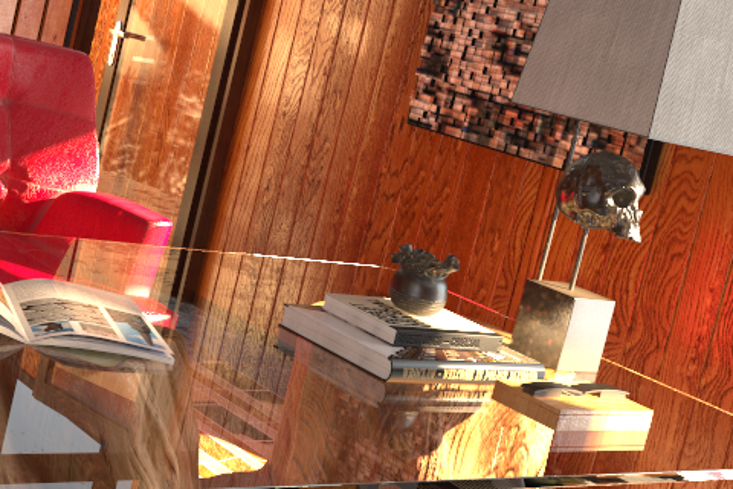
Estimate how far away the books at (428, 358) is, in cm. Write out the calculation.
Opposite edges: (280, 324), (538, 380)
Real size ~ 45.2 cm
Size in the image = sqrt((538 - 280)**2 + (380 - 324)**2) = 264 px
Focal length ~ 1350 px
Depth = focal length * real size / size in the image = 1350 * 45.2 / 264 = 231.1 cm
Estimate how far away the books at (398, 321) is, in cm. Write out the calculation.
Opposite edges: (323, 308), (501, 343)
Real size ~ 31.3 cm
Size in the image = sqrt((501 - 323)**2 + (343 - 308)**2) = 181 px
Depth = focal length * real size / size in the image = 1350 * 31.3 / 181 = 233.5 cm
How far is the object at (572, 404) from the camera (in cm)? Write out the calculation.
Opposite edges: (501, 402), (650, 409)
Real size ~ 23.9 cm
Size in the image = sqrt((650 - 501)**2 + (409 - 402)**2) = 149 px
Depth = focal length * real size / size in the image = 1350 * 23.9 / 149 = 216.5 cm
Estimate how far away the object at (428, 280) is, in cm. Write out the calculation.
Opposite edges: (423, 249), (423, 316)
Real size ~ 11.5 cm
Size in the image = 316 - 249 = 67 px
Depth = focal length * real size / size in the image = 1350 * 11.5 / 67 = 231.7 cm
